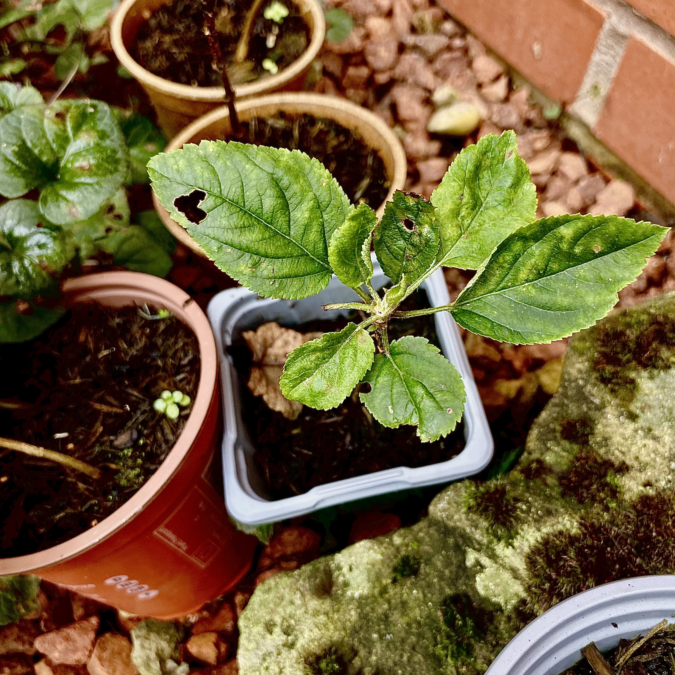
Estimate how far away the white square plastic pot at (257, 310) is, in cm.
28.4
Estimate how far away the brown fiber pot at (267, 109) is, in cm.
33.1
